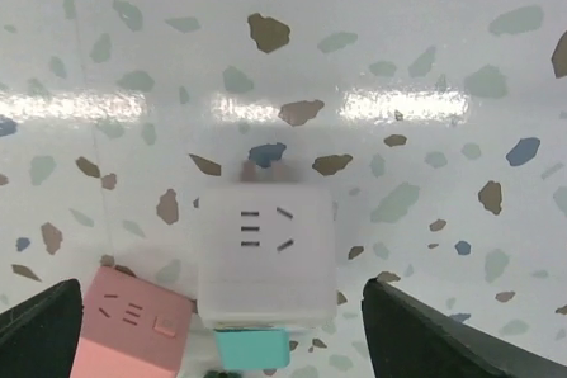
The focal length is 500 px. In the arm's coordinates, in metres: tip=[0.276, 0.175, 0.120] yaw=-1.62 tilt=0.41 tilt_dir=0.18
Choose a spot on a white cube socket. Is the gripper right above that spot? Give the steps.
White cube socket: at (267, 254)
Spot straight below the gripper: (238, 197)
Gap right in the image ≈ 0.013 m
Gap up in the image ≈ -0.020 m
Image right, in the arm's axes = (cos(yaw), sin(yaw)) = (cos(-1.62), sin(-1.62)) = (-0.049, -0.999)
Image up, in the arm's axes = (-sin(yaw), cos(yaw)) = (0.999, -0.049)
Move = gap right · image right + gap up · image up = 0.013 · (-0.049, -0.999) + (-0.020) · (0.999, -0.049) = (-0.021, -0.012) m
Goal = tip + move = (0.276, 0.175) + (-0.021, -0.012) = (0.255, 0.163) m
Distance to move = √((-0.021)² + (-0.012)²) = 0.024 m
Lined up (within 0.02 m)? 0.024 ≥ 0.02, so no
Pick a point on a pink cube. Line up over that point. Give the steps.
Pink cube: at (127, 350)
Spot straight below the gripper: (238, 197)
Gap right in the image ≈ -0.053 m
Gap up in the image ≈ -0.080 m
Image right, in the arm's axes = (cos(yaw), sin(yaw)) = (cos(-1.62), sin(-1.62)) = (-0.049, -0.999)
Image up, in the arm's axes = (-sin(yaw), cos(yaw)) = (0.999, -0.049)
Move = gap right · image right + gap up · image up = -0.053 · (-0.049, -0.999) + (-0.080) · (0.999, -0.049) = (-0.077, 0.057) m
Goal = tip + move = (0.276, 0.175) + (-0.077, 0.057) = (0.199, 0.232) m
Distance to move = √((-0.077)² + 0.057²) = 0.096 m
Already lined up (within 0.02 m)? 0.096 ≥ 0.02, so no
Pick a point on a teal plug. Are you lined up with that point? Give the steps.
Teal plug: at (253, 349)
Spot straight below the gripper: (238, 197)
Gap right in the image ≈ 0.008 m
Gap up in the image ≈ -0.099 m
Image right, in the arm's axes = (cos(yaw), sin(yaw)) = (cos(-1.62), sin(-1.62)) = (-0.049, -0.999)
Image up, in the arm's axes = (-sin(yaw), cos(yaw)) = (0.999, -0.049)
Move = gap right · image right + gap up · image up = 0.008 · (-0.049, -0.999) + (-0.099) · (0.999, -0.049) = (-0.099, -0.003) m
Goal = tip + move = (0.276, 0.175) + (-0.099, -0.003) = (0.177, 0.172) m
Distance to move = √((-0.099)² + (-0.003)²) = 0.099 m
Lined up (within 0.02 m)? 0.099 ≥ 0.02, so no
